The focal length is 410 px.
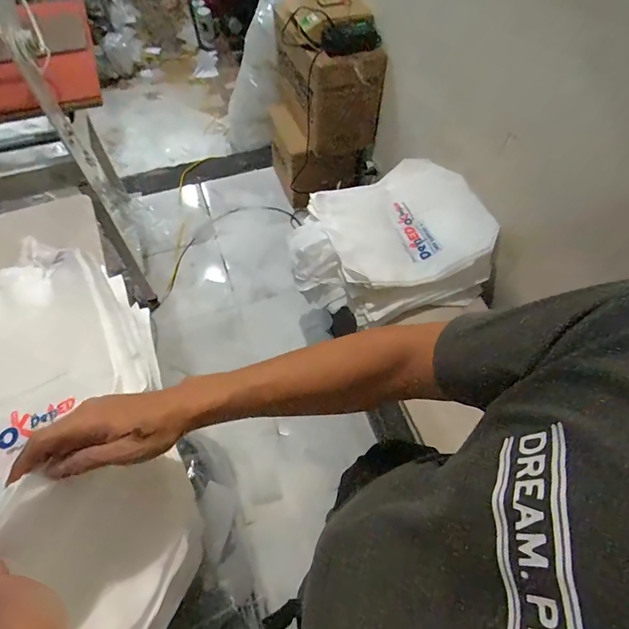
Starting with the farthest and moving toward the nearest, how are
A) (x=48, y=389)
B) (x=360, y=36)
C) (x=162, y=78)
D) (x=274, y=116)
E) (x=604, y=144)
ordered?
(x=162, y=78) → (x=274, y=116) → (x=360, y=36) → (x=604, y=144) → (x=48, y=389)

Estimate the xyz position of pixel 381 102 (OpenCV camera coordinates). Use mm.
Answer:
(243, -768, 1491)

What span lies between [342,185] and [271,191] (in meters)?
0.385

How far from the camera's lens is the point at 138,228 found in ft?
5.327

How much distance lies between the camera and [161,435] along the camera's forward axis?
14.72 inches

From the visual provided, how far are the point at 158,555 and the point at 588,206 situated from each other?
56.82 inches

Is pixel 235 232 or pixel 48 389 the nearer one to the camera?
pixel 48 389

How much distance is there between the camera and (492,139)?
1.152 meters

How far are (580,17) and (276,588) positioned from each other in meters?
1.415

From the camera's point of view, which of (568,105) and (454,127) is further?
(454,127)

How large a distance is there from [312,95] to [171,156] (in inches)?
36.43

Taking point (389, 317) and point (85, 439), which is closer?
point (85, 439)

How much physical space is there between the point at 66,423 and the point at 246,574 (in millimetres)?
765

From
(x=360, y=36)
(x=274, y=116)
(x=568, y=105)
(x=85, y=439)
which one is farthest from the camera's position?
(x=274, y=116)

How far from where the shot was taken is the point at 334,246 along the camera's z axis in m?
1.116

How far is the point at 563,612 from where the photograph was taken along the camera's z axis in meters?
0.204

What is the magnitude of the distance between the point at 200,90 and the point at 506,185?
1.914m

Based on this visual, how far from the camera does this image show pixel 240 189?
2068mm

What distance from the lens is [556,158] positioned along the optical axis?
1173mm

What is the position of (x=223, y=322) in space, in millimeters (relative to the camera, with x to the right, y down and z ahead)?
(-359, 31, 1635)

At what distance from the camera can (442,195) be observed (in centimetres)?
125.8

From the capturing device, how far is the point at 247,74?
6.327ft

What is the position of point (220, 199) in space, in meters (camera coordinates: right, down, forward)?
(-0.475, -0.585, 2.105)
